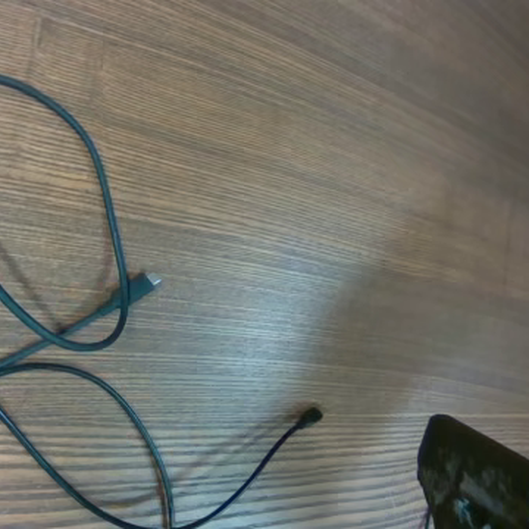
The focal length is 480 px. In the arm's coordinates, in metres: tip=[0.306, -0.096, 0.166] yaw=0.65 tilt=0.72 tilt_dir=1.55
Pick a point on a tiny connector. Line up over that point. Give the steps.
Tiny connector: at (312, 416)
Spot straight below the gripper: (33, 353)
Gap right in the image ~ 0.196 m
Gap up in the image ~ -0.054 m
Image right, in the arm's axes = (cos(yaw), sin(yaw)) = (cos(0.65), sin(0.65)) = (0.796, 0.605)
Image up, in the arm's axes = (-sin(yaw), cos(yaw)) = (-0.605, 0.796)
Move = gap right * image right + gap up * image up = 0.196 * (0.796, 0.605) + (-0.054) * (-0.605, 0.796) = (0.189, 0.076) m
Target = tip + move = (0.306, -0.096) + (0.189, 0.076) = (0.495, -0.020) m
Distance to move = sqrt(0.189**2 + 0.076**2) = 0.204 m
Lined up to begin with (within 0.02 m)? 0.204 >= 0.02, so no
